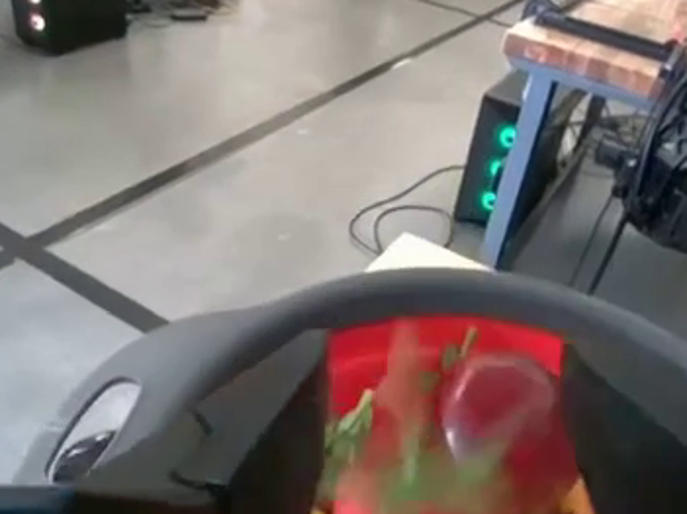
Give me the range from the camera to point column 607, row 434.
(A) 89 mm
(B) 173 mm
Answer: A
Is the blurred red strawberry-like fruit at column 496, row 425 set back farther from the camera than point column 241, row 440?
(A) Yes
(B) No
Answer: A
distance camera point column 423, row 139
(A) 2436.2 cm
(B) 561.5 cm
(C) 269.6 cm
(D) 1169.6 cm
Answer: C
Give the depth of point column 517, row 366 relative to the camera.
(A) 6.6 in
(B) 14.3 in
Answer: A
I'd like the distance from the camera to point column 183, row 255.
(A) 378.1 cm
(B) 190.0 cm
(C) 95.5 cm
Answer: B
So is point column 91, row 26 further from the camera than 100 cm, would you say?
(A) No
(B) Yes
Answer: B
